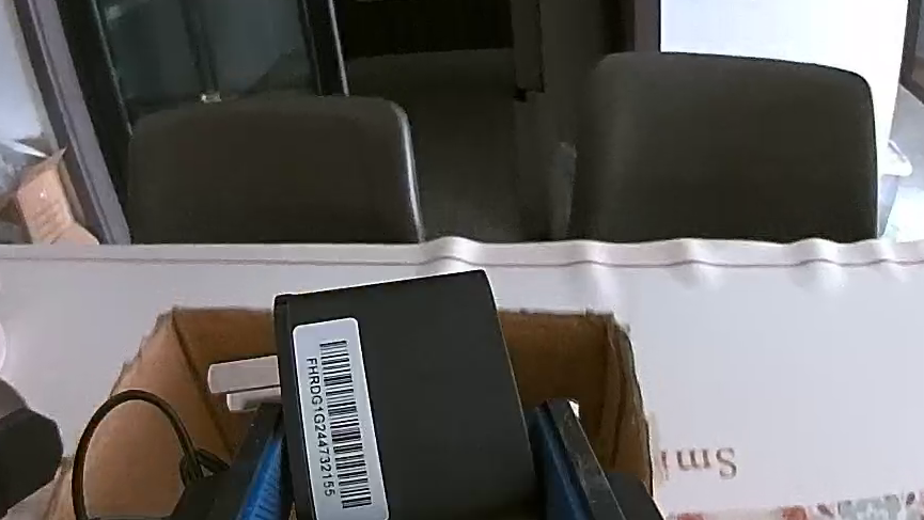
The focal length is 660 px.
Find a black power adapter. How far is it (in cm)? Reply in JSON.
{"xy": [409, 451], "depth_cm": 10.4}
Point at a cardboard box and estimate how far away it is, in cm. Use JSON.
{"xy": [563, 355], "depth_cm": 30.0}
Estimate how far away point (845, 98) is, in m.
0.630
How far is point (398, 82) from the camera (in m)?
3.017
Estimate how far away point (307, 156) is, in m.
0.676
